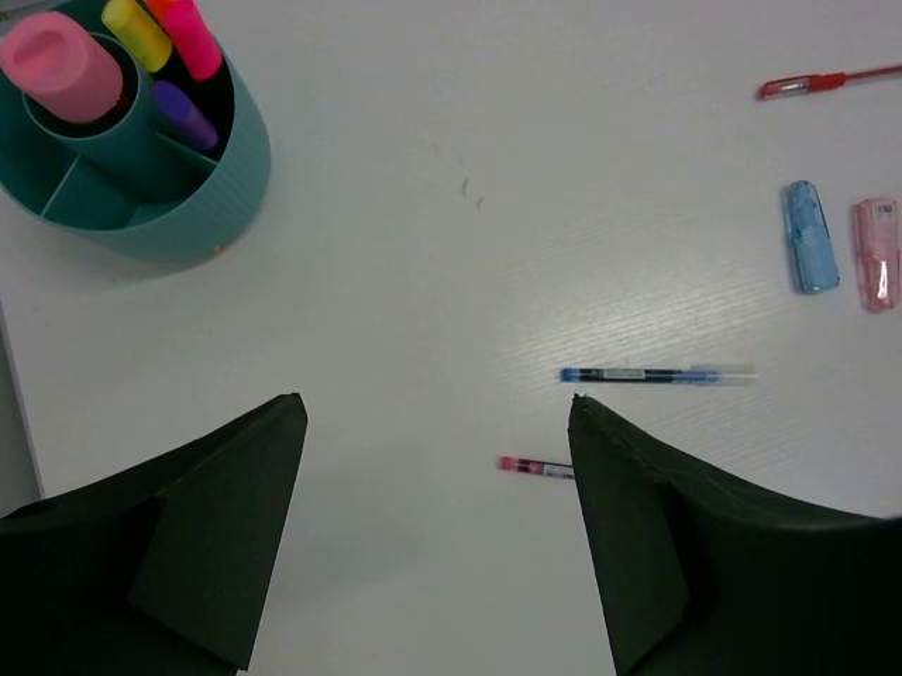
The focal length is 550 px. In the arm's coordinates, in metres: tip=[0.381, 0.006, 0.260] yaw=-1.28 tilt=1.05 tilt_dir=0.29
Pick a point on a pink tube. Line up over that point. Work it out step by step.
Pink tube: pixel (51, 59)
Spot straight below the gripper: (448, 425)
Gap right in the image ≈ -0.183 m
Gap up in the image ≈ 0.169 m
Image right, in the arm's axes = (cos(yaw), sin(yaw)) = (cos(-1.28), sin(-1.28)) = (0.287, -0.958)
Image up, in the arm's axes = (-sin(yaw), cos(yaw)) = (0.958, 0.287)
Move = gap right · image right + gap up · image up = -0.183 · (0.287, -0.958) + 0.169 · (0.958, 0.287) = (0.109, 0.224) m
Goal = tip + move = (0.381, 0.006) + (0.109, 0.224) = (0.490, 0.230) m
Length of the move = √(0.109² + 0.224²) = 0.249 m
Lined up before moving (within 0.02 m)? 0.249 ≥ 0.02, so no
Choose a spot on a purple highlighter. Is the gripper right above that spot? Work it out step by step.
Purple highlighter: pixel (199, 133)
Spot straight below the gripper: (448, 425)
Gap right in the image ≈ -0.135 m
Gap up in the image ≈ 0.158 m
Image right, in the arm's axes = (cos(yaw), sin(yaw)) = (cos(-1.28), sin(-1.28)) = (0.287, -0.958)
Image up, in the arm's axes = (-sin(yaw), cos(yaw)) = (0.958, 0.287)
Move = gap right · image right + gap up · image up = -0.135 · (0.287, -0.958) + 0.158 · (0.958, 0.287) = (0.113, 0.175) m
Goal = tip + move = (0.381, 0.006) + (0.113, 0.175) = (0.494, 0.181) m
Length of the move = √(0.113² + 0.175²) = 0.208 m
Lined up (within 0.02 m)? 0.208 ≥ 0.02, so no
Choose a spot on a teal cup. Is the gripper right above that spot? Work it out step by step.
Teal cup: pixel (127, 189)
Spot straight below the gripper: (448, 425)
Gap right in the image ≈ -0.206 m
Gap up in the image ≈ 0.150 m
Image right, in the arm's axes = (cos(yaw), sin(yaw)) = (cos(-1.28), sin(-1.28)) = (0.287, -0.958)
Image up, in the arm's axes = (-sin(yaw), cos(yaw)) = (0.958, 0.287)
Move = gap right · image right + gap up · image up = -0.206 · (0.287, -0.958) + 0.150 · (0.958, 0.287) = (0.085, 0.240) m
Goal = tip + move = (0.381, 0.006) + (0.085, 0.240) = (0.466, 0.246) m
Length of the move = √(0.085² + 0.240²) = 0.255 m
Lined up (within 0.02 m)? 0.255 ≥ 0.02, so no
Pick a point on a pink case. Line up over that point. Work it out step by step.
Pink case: pixel (875, 214)
Spot straight below the gripper: (448, 425)
Gap right in the image ≈ 0.319 m
Gap up in the image ≈ 0.152 m
Image right, in the arm's axes = (cos(yaw), sin(yaw)) = (cos(-1.28), sin(-1.28)) = (0.287, -0.958)
Image up, in the arm's axes = (-sin(yaw), cos(yaw)) = (0.958, 0.287)
Move = gap right · image right + gap up · image up = 0.319 · (0.287, -0.958) + 0.152 · (0.958, 0.287) = (0.237, -0.262) m
Goal = tip + move = (0.381, 0.006) + (0.237, -0.262) = (0.618, -0.256) m
Length of the move = √(0.237² + (-0.262)²) = 0.353 m
Lined up before moving (within 0.02 m)? 0.353 ≥ 0.02, so no
